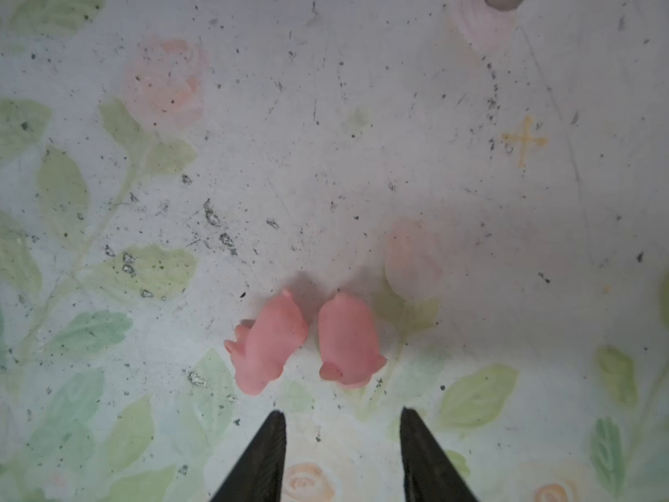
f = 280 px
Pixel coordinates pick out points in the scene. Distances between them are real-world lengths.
Please estimate how far the spot at (526, 464) lies from the spot at (445, 331).
Straight line: 0.094 m.
What is the depth value of the spot at (445, 331)?
Roughly 0.161 m.
Estimate the distance from the camera to the spot at (526, 464).
Roughly 0.163 m from the viewpoint.
